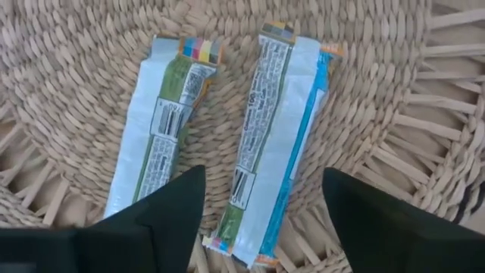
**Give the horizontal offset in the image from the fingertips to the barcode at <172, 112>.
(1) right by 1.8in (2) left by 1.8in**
2

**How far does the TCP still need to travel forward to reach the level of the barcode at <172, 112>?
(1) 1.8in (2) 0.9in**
2

